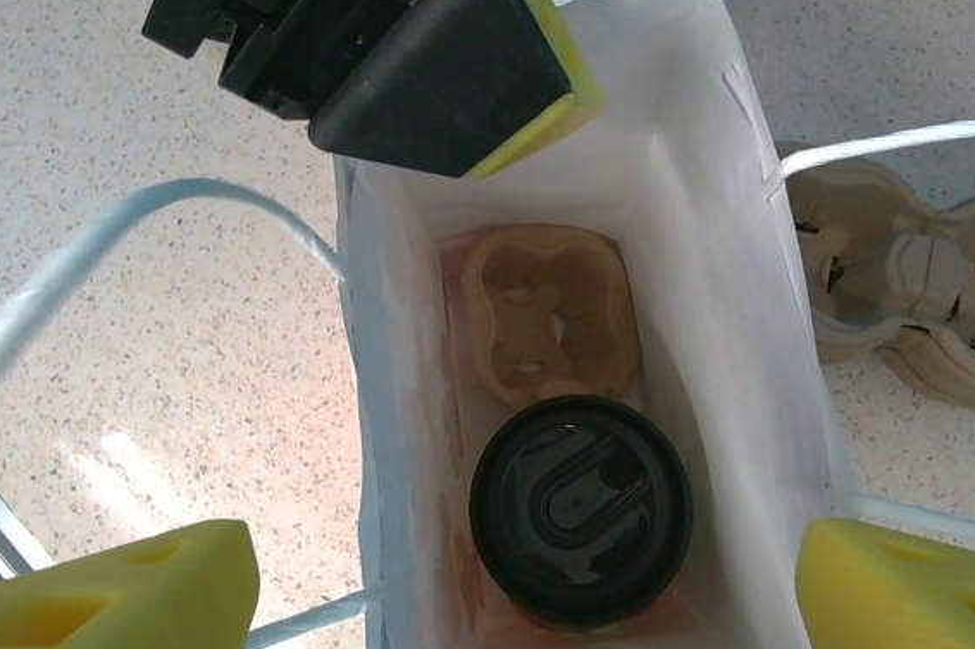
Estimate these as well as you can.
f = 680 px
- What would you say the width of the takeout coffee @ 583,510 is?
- about 8.7 cm
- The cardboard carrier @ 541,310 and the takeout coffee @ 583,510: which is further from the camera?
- the cardboard carrier
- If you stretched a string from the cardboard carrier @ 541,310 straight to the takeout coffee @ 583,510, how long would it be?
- about 16.9 cm
